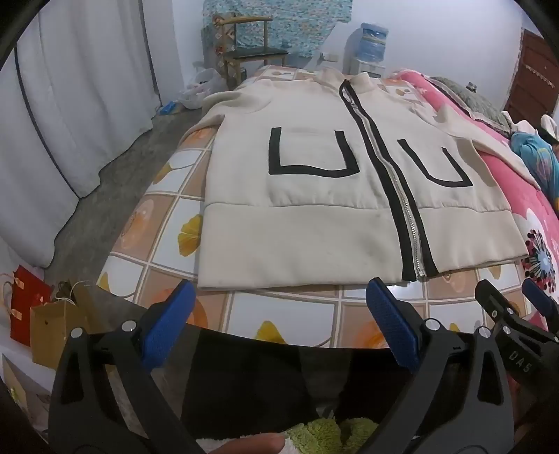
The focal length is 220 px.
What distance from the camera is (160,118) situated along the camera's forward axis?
139.1cm

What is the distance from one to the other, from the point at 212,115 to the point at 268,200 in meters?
0.252

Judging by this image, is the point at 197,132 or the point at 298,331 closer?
the point at 298,331

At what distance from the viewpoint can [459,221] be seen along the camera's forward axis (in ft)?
0.713

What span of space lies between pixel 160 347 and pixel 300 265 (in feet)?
0.476

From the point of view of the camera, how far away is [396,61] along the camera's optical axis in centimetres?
139.2

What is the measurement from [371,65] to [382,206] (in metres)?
1.954

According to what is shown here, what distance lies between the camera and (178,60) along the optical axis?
1197 millimetres

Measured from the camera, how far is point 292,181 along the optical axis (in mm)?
255

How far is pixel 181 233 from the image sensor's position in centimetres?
22.2

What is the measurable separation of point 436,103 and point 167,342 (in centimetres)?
80.9

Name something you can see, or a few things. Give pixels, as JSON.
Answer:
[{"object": "blue bottle", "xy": [372, 42]}]

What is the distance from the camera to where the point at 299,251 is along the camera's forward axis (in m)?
0.202

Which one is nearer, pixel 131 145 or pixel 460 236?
pixel 460 236

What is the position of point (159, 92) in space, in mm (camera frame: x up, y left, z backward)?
(1150, 1082, -1407)

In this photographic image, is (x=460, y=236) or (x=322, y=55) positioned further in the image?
(x=322, y=55)

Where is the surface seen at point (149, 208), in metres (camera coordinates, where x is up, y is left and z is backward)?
(0.018, 0.173, -0.242)

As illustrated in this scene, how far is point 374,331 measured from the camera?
168 millimetres
